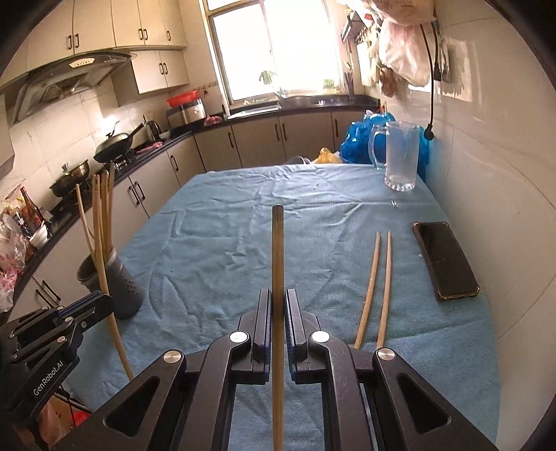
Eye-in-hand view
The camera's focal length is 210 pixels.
Point (121, 96) lies at roughly 112.7 cm from the camera.
Point (359, 330) lies at roughly 21.3 cm from the camera.
Point (352, 96) lies at roughly 143.2 cm from the camera.
Point (376, 340) lies at roughly 20.1 cm from the camera.
Point (386, 272) lies at roughly 26.6 cm from the camera.
Point (194, 123) lies at roughly 149.2 cm from the camera.
Point (352, 96) and point (121, 96) sit about 198.0 cm from each other.
